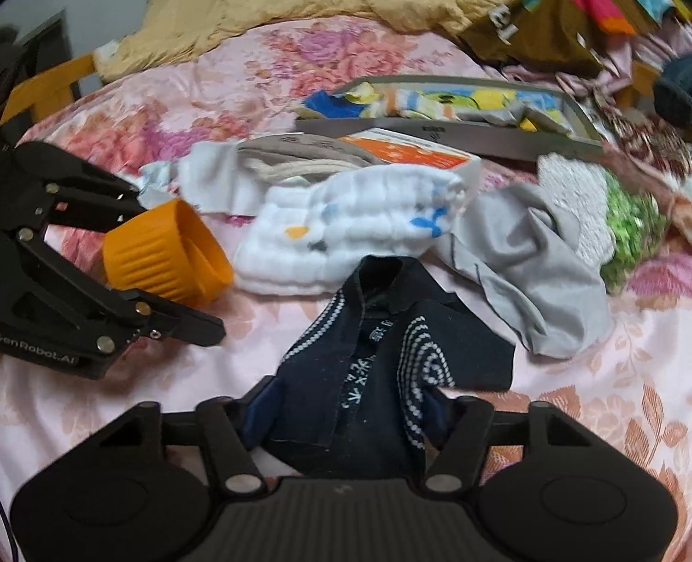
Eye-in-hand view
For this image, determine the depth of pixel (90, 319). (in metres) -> Around 0.10 m
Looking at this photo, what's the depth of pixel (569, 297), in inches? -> Around 7 in
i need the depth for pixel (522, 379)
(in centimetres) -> Around 16 cm
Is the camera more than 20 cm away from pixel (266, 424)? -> No
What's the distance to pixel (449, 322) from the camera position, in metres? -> Around 0.15 m
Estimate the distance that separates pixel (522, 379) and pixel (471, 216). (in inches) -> Around 5 in
